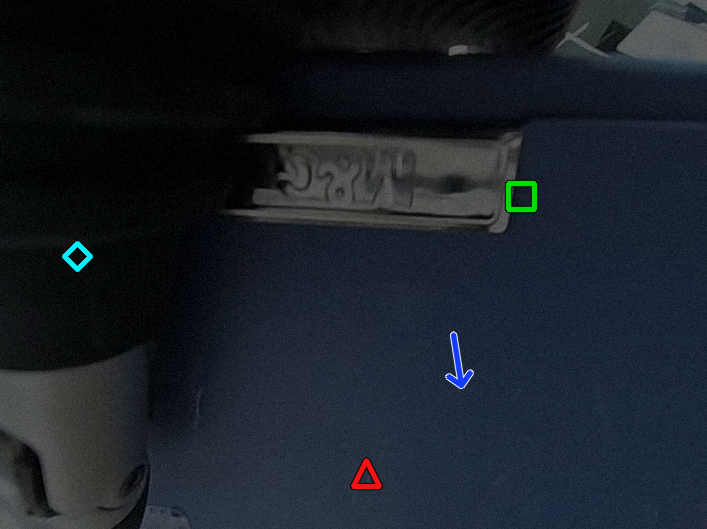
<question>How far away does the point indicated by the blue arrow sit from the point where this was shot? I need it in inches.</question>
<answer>3.5 inches</answer>
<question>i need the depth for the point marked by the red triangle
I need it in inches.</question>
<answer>4.9 inches</answer>
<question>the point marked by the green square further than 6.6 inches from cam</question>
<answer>no</answer>
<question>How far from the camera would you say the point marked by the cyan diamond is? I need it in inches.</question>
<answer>3.3 inches</answer>
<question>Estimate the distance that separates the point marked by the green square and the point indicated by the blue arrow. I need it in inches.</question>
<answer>1.5 inches</answer>
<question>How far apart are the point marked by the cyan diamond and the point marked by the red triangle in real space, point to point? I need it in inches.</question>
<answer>3.7 inches</answer>
